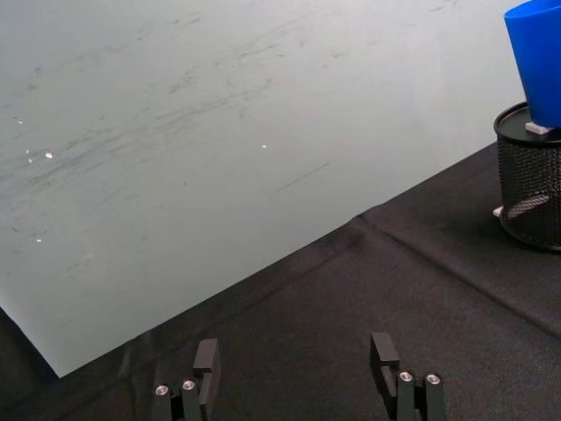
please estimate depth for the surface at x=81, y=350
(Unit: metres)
0.712m.

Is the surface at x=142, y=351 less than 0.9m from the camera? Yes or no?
Yes.

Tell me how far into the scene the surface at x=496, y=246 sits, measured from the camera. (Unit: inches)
13.1in.

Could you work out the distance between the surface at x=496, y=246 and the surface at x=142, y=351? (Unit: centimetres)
34.9cm.

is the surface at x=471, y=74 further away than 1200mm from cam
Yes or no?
No.

